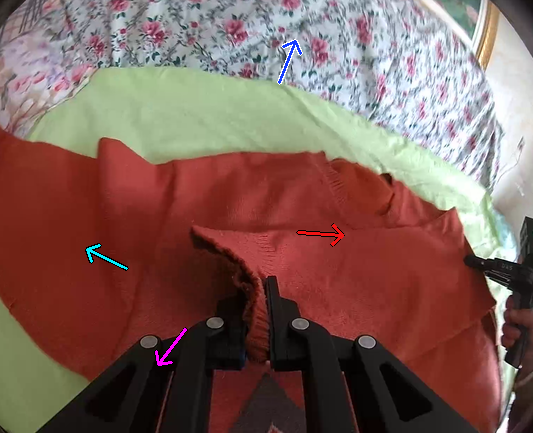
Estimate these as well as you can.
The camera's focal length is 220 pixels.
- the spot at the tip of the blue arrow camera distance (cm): 27
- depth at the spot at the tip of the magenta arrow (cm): 5
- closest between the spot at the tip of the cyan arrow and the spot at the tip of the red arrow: spot at the tip of the cyan arrow
